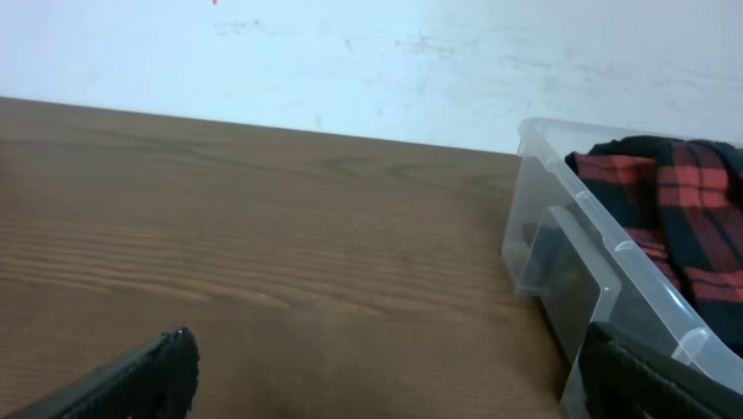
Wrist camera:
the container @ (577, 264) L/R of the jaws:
right
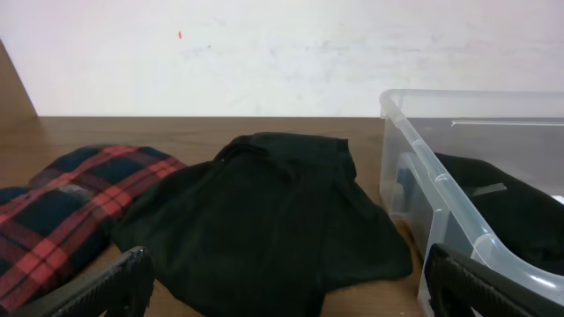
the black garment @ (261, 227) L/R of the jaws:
left
